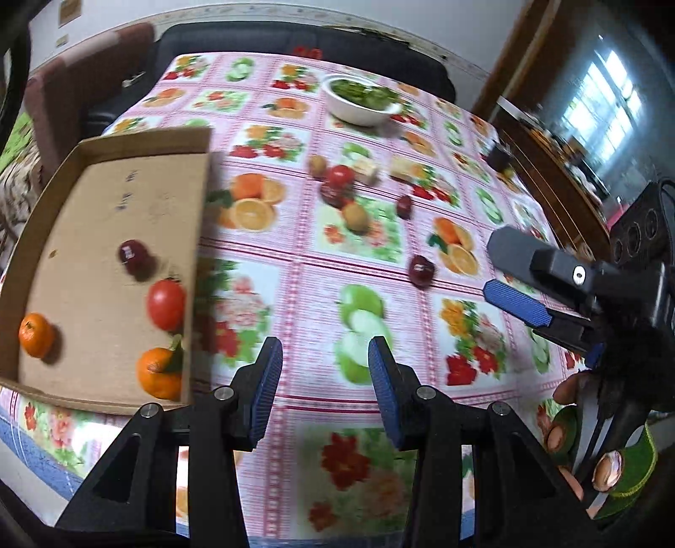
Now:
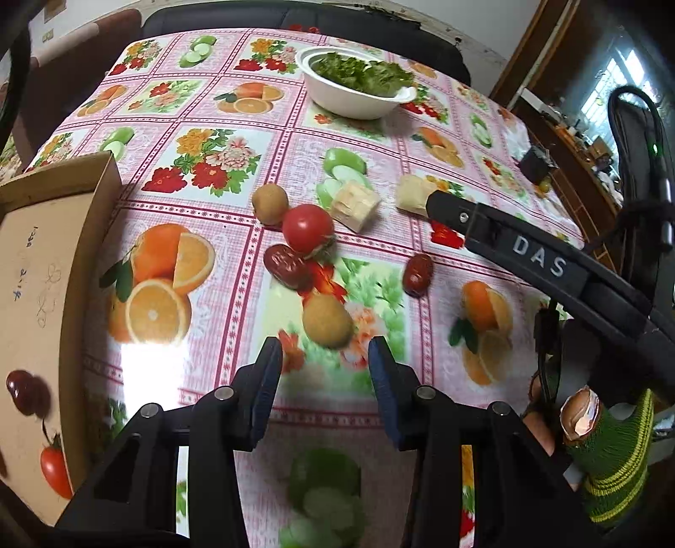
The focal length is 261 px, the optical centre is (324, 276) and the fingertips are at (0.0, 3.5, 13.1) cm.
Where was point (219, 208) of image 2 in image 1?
[285, 167]
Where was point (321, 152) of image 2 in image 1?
[341, 144]
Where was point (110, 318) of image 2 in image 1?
[221, 217]
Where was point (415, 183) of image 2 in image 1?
[400, 162]
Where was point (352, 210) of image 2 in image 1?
[364, 170]
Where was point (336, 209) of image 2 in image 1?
[355, 170]
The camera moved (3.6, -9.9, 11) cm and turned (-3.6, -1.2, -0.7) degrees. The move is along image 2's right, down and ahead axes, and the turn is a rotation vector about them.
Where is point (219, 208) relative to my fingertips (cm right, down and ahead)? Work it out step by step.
Same point in image 1: (285, 167)
Lens distortion: small
With the camera's turn undone = (285, 167) rotated by (3.6, 1.2, 0.7) degrees = (291, 147)
Disparity in x = 291 - 219 = 72 px
Pixels from centre = 291 - 324 = -33 px
Depth = (focal length * move right - pixels from centre * move ahead) / disparity = (261 * 3.6 - (-33) * 11) / 72 = (939.6 - (-363)) / 72 = 1302.6 / 72 = 18.1 cm
Right of the camera ≈ -7.9 cm
Down from the camera ≈ -5.2 cm
Offset = (right, down, depth) - fingertips = (-7.9, -5.2, 18.1) - (0.0, 3.5, 13.1) = (-7.9, -8.7, 5.0) cm
Would closing now pinch that exact spot? no
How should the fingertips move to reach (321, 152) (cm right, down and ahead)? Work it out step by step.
Same point in image 1: (341, 144)
Lens distortion: too large to triangulate
Depth by eye ≈ 22.0 cm
Right of the camera ≈ -0.3 cm
Down from the camera ≈ -11.4 cm
Offset = (right, down, depth) - fingertips = (-0.3, -11.4, 22.0) - (0.0, 3.5, 13.1) = (-0.3, -14.9, 8.9) cm
Would closing now pinch that exact spot? no
